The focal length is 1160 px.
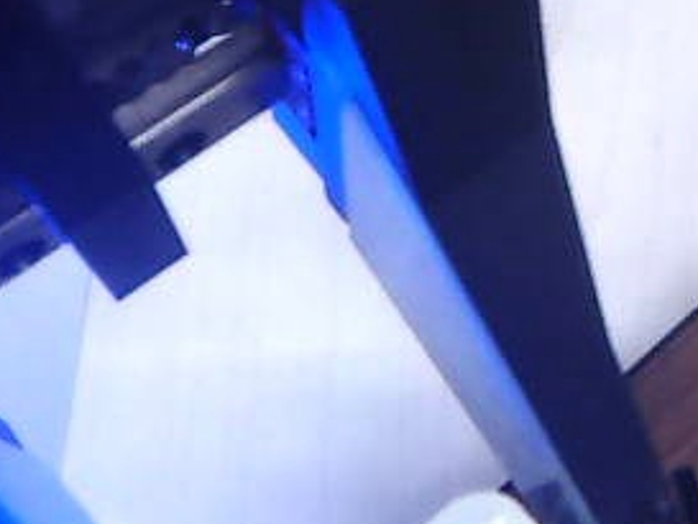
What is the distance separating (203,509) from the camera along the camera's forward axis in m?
0.229

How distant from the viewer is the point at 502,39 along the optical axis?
105 mm

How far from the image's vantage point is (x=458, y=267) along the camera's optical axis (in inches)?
4.11

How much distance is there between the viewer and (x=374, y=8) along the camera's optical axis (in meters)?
0.099

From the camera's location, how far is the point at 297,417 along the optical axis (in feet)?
0.751

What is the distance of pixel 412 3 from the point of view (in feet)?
0.330

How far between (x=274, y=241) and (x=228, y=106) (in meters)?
0.115

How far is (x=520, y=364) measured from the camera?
10.4 cm

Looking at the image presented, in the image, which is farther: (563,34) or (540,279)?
(563,34)

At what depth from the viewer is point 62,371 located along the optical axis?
9.84 inches

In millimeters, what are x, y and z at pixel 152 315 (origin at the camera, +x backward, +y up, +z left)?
(-247, -11, 41)

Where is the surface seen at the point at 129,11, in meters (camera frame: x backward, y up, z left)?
(-0.112, 0.024, 0.021)

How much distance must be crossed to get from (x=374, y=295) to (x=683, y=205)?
0.206 feet

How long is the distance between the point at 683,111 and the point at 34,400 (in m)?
0.146

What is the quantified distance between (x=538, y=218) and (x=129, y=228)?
0.048m

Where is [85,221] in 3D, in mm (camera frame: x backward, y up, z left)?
(-126, 4, 28)

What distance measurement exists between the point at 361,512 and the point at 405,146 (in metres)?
0.129

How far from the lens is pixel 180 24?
4.58 inches

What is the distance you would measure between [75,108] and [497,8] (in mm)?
43
